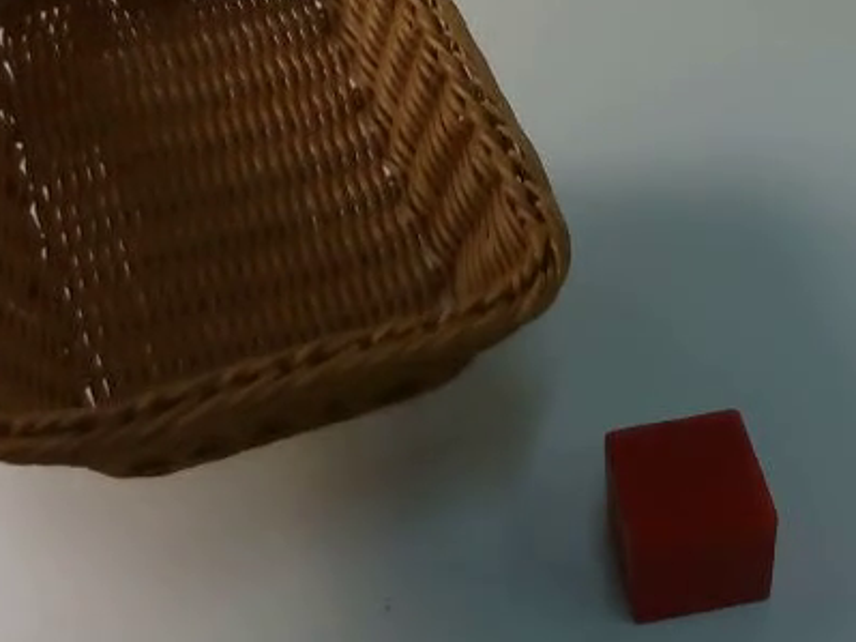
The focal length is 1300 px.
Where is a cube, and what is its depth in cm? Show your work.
Location: (694, 518)
Endpoints: (676, 422), (709, 607)
Size in pixels = √((709 − 676)² + (607 − 422)²) = 188 px
True size ≈ 6.6 cm
Distance = focal length × true size / size in pixels = 1300 × 6.6 / 188 = 45.6 cm
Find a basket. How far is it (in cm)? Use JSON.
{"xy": [222, 190], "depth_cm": 57.9}
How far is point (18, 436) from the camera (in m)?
0.392
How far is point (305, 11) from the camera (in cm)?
63.2
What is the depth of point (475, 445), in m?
0.525
